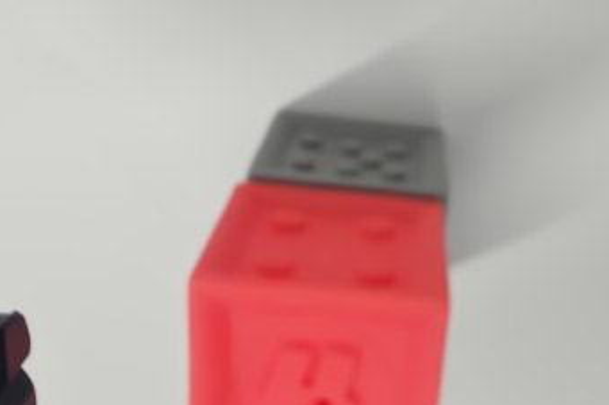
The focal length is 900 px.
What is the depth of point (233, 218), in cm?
21.4
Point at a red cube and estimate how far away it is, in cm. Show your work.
Pixel: (317, 295)
Edges: (191, 337), (442, 358)
Apparent size = √((442 − 191)² + (358 − 337)²) = 252 px
Physical size ≈ 5.2 cm
Distance from the camera = focal length × physical size / apparent size = 900 × 5.2 / 252 = 18.6 cm
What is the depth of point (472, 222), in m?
0.296
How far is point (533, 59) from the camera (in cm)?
28.0
